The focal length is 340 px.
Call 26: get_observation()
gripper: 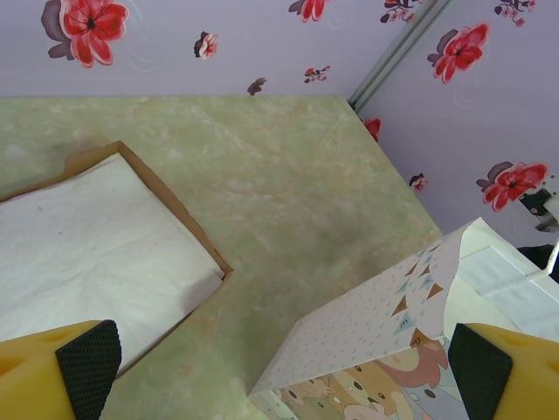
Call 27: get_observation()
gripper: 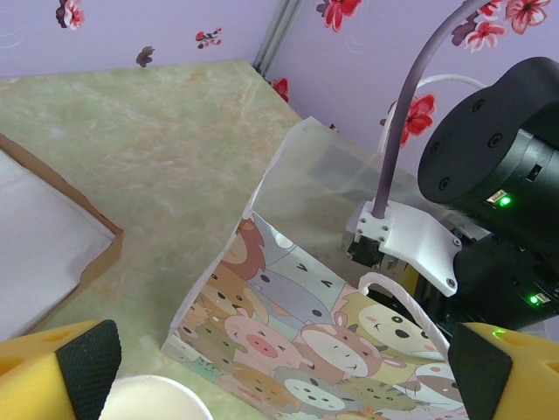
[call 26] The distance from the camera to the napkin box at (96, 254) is 345 mm.
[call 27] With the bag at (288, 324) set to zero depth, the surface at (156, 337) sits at 149 mm.
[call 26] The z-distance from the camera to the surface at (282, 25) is 545 mm.
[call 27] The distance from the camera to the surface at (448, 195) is 148 mm.
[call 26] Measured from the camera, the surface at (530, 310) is 264 mm away.
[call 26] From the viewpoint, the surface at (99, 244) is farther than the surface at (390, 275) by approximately 62 mm.
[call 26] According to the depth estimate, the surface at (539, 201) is 339 mm from the camera.
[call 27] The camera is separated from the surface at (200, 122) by 609 mm.
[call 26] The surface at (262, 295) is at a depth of 437 mm.
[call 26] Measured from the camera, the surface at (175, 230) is 396 mm away.
